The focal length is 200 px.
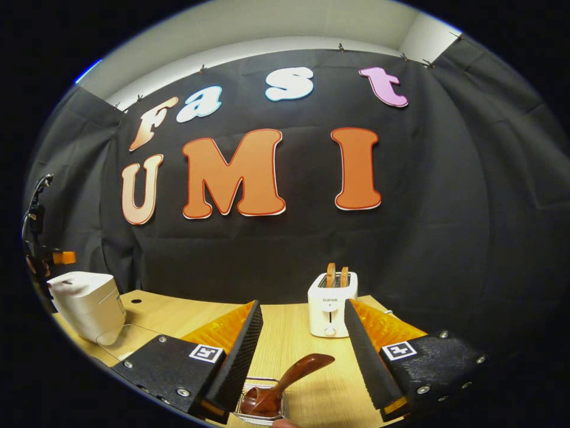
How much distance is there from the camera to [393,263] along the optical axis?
0.69m

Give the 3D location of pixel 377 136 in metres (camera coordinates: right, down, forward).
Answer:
(0.375, -0.367, 0.659)

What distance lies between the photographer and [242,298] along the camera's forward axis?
2.395 ft

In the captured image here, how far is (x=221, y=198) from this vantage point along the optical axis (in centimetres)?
70.0

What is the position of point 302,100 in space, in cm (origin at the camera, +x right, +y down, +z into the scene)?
(6.3, -54.6, 67.1)

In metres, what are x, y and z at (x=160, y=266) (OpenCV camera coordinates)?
(-0.605, 0.274, 0.745)

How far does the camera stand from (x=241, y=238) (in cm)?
71.6

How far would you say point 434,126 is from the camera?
0.57 metres

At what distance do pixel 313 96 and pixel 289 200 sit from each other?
0.52 m

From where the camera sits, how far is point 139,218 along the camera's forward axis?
74.3 cm

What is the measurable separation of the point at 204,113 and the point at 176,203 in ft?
1.59

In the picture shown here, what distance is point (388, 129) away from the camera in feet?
2.14

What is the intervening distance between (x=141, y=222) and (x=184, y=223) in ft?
0.94

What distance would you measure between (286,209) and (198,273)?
49.5cm

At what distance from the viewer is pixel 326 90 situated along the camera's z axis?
65.7cm

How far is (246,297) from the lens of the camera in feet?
2.39

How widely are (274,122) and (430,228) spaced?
0.81m

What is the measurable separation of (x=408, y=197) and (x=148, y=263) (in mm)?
1252
